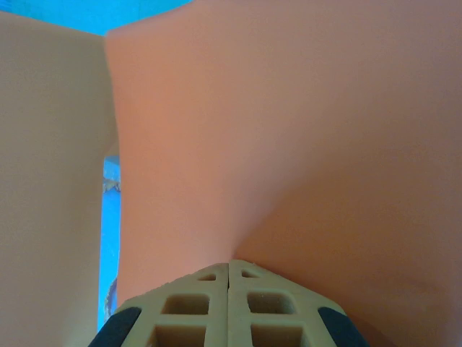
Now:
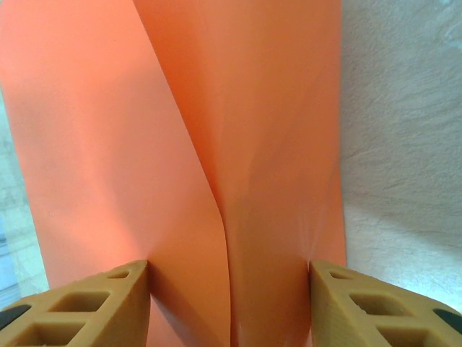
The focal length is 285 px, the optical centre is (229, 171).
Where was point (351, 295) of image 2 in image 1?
on the gripper
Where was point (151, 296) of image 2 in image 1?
on the gripper
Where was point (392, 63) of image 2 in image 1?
out of view
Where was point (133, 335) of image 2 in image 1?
on the gripper
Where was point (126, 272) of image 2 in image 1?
on the gripper
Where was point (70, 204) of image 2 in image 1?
[160, 204]
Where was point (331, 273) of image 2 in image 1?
on the gripper
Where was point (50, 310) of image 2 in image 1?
on the gripper
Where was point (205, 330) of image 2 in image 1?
out of view
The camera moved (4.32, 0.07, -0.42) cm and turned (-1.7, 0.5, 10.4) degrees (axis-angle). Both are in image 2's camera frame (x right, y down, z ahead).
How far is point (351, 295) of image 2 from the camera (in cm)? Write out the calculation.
Match in image 1: it moves with the camera, so can't triangulate
Depth ~ 7.0 cm
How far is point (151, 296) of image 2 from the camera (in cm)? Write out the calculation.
Match in image 1: it moves with the camera, so can't triangulate
Depth ~ 8.1 cm
